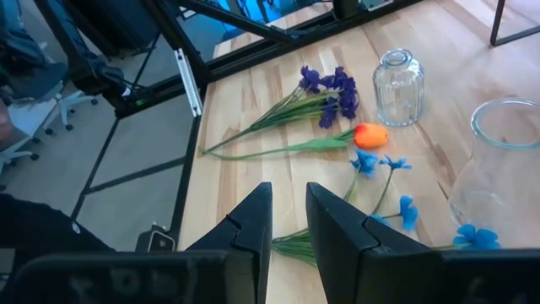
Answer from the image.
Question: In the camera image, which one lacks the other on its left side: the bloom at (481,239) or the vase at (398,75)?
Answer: The vase

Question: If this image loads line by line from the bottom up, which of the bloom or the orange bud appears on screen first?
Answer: The bloom

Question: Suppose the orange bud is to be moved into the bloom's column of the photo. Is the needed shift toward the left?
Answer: No

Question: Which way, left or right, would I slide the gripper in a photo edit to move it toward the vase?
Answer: Right

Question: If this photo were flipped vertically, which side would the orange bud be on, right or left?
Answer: Right

